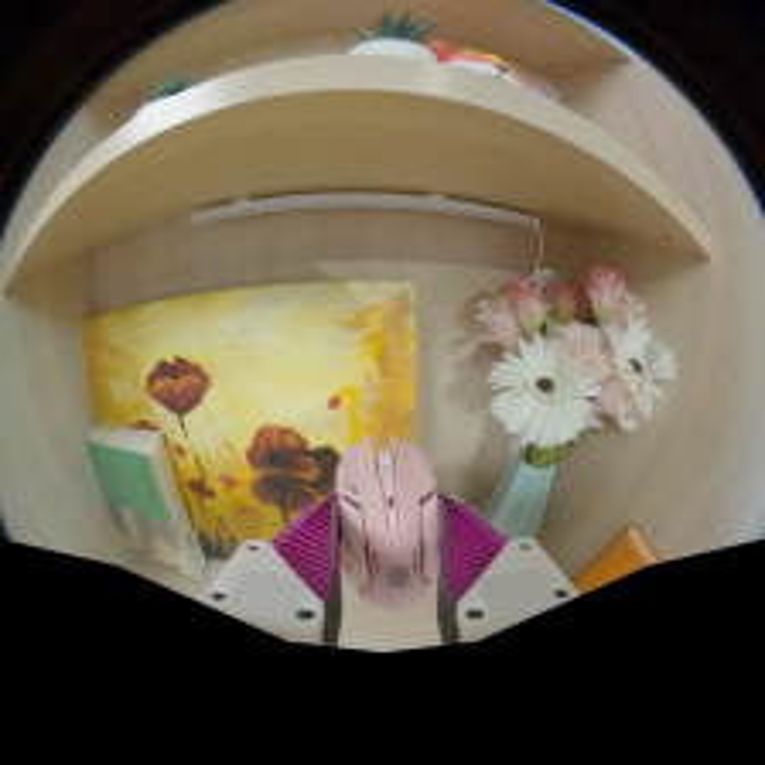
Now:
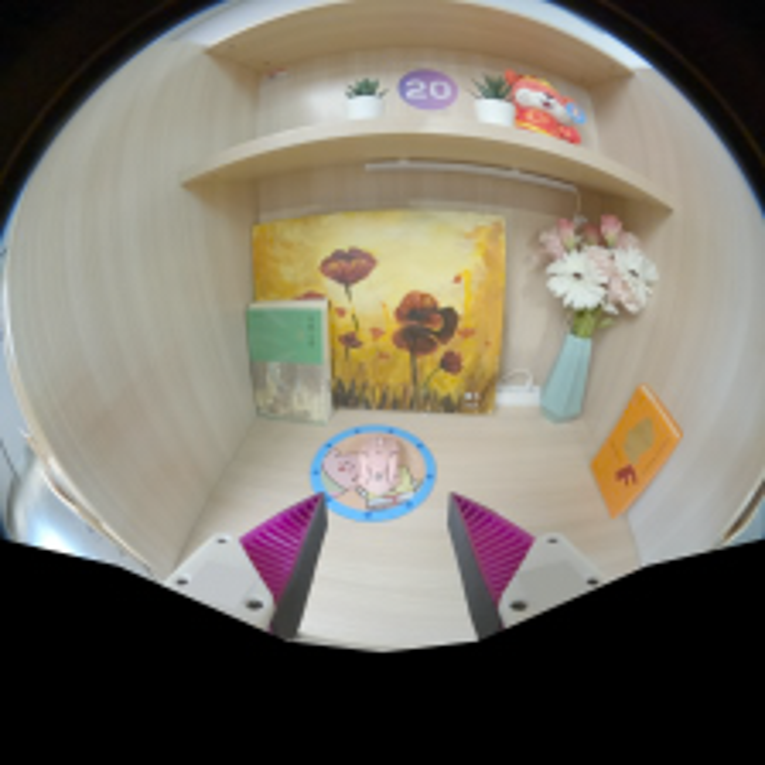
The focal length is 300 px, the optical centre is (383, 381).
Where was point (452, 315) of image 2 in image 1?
[332, 458]
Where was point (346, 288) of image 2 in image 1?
[179, 419]
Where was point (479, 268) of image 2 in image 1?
[371, 380]
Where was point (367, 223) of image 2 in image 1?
[193, 316]
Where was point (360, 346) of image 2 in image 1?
[214, 497]
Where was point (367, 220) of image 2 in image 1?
[193, 311]
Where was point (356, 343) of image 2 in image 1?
[208, 492]
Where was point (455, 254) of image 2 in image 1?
[329, 360]
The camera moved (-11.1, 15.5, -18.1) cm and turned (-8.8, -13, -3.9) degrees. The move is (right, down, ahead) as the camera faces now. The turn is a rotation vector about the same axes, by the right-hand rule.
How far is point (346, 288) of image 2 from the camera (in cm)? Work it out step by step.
Match in image 1: (179, 419)
Lens distortion: too large to triangulate
Estimated depth ~ 54.4 cm
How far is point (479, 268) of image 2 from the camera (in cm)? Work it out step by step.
Match in image 1: (371, 380)
Lens distortion: too large to triangulate
Estimated depth ~ 49.0 cm
